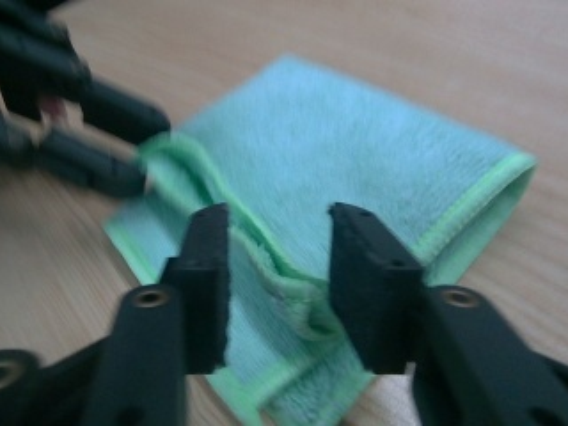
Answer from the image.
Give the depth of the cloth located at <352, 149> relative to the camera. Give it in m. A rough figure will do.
0.15 meters.
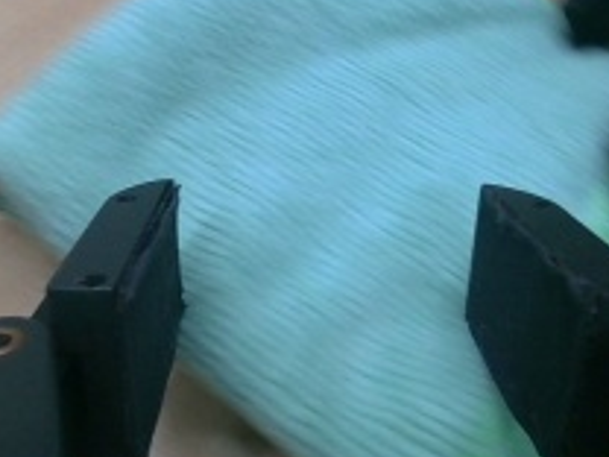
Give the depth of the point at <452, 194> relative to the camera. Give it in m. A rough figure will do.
0.12 meters.
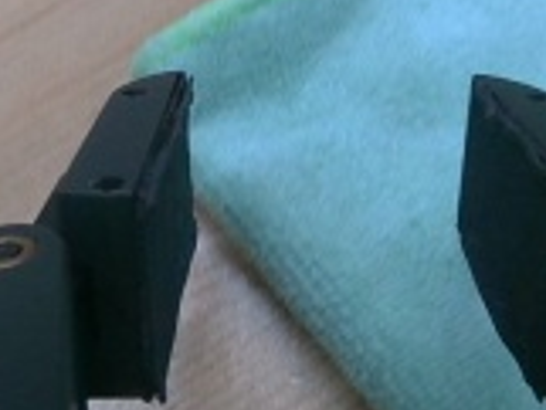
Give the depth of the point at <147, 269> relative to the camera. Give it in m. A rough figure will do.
0.08 meters.
